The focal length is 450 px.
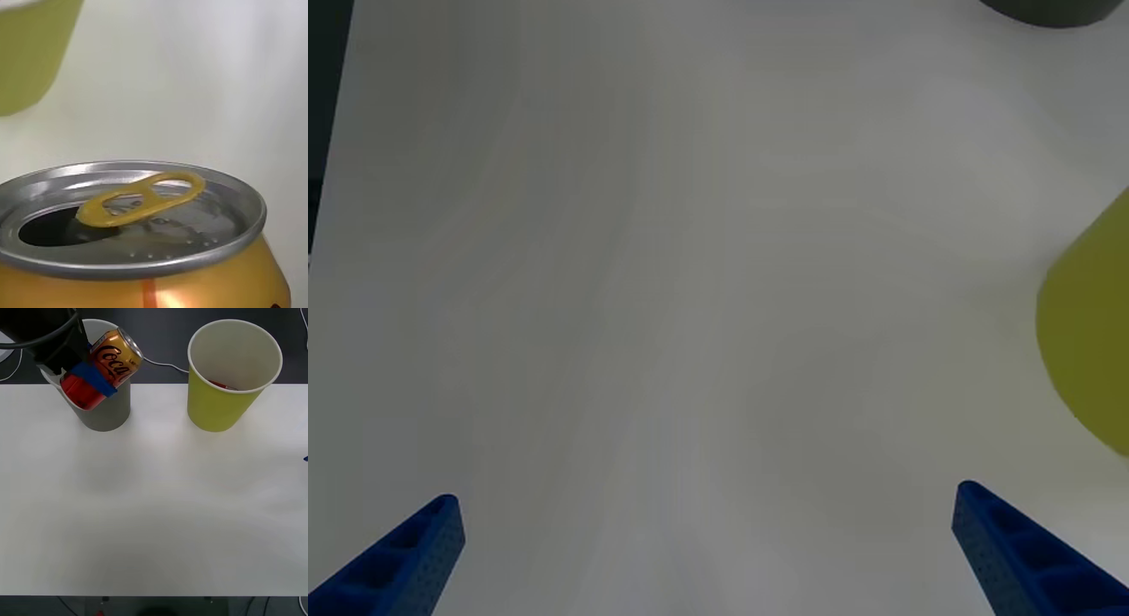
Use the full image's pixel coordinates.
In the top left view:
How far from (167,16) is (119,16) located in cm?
6.0

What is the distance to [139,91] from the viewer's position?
0.54 meters

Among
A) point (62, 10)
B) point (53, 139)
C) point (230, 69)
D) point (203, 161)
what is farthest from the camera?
point (230, 69)

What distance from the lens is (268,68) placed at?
602 millimetres

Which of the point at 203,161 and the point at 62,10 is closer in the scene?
the point at 62,10

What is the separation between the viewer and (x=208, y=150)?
0.55 meters

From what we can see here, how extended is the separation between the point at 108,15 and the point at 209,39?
127 mm

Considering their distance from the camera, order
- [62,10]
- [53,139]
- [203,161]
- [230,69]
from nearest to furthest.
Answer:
1. [62,10]
2. [53,139]
3. [203,161]
4. [230,69]

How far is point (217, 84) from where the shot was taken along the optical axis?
22.64 inches

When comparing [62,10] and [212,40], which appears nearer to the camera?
[62,10]

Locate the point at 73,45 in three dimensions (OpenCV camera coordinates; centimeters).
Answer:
(-9.2, -12.2, 53.7)

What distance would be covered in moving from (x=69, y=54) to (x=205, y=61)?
0.540 feet

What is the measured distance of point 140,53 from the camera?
55.8 cm

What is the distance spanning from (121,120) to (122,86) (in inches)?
1.60

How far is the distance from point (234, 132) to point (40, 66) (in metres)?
0.26

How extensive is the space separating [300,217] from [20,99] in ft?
1.15

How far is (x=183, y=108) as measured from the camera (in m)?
0.55

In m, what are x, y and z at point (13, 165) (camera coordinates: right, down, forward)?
(-0.149, 0.013, 0.476)

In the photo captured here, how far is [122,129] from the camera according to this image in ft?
1.71

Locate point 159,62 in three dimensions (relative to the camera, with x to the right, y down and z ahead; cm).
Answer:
(0.5, -10.6, 56.1)

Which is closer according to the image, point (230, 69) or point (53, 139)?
point (53, 139)

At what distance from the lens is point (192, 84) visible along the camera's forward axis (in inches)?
22.25

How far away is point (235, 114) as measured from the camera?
0.57 meters
